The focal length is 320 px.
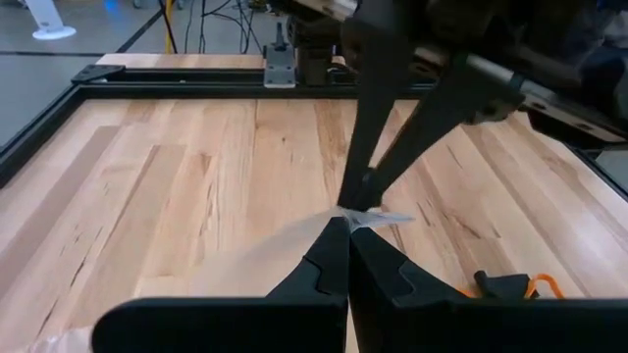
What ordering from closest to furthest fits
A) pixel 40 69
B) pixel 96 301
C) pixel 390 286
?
pixel 390 286 → pixel 96 301 → pixel 40 69

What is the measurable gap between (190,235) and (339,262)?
28.3 centimetres

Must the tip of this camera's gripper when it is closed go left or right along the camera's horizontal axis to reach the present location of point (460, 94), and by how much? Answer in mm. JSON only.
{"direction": "right", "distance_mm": 46}

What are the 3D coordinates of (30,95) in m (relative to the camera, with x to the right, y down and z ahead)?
(-1.795, -0.529, 1.977)

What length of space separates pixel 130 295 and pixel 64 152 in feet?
0.83

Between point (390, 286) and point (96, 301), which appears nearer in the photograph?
point (390, 286)

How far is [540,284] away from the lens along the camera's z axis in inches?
11.11

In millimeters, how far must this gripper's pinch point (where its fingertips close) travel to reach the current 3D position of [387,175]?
44

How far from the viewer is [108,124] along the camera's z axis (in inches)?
18.04

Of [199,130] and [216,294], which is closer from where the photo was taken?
[216,294]

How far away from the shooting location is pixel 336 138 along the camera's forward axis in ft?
1.49

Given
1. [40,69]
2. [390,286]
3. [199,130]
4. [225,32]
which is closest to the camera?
[390,286]

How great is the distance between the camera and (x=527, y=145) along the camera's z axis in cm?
46.6

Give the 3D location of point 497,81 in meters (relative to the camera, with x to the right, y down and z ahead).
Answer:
(0.068, -0.037, 0.119)

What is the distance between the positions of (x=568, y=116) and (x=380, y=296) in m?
0.12

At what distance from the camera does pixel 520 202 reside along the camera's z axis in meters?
0.38

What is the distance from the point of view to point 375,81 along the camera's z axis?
5.23 inches

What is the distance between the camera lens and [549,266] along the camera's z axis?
312 mm

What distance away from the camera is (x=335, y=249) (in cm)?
7.9

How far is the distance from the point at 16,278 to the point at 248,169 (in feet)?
0.79

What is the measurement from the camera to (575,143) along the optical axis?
141 mm

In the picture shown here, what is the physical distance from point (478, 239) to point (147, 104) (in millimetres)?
505

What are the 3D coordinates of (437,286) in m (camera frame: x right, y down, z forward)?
(0.024, 0.021, 0.062)

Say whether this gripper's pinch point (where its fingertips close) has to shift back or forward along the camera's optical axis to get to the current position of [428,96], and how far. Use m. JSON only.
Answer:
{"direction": "forward", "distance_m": 0.019}

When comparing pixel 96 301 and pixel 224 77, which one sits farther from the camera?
pixel 224 77

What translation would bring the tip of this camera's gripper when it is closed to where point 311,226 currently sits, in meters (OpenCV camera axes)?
(-0.015, 0.030, 0.227)

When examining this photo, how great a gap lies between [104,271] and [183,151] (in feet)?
0.59
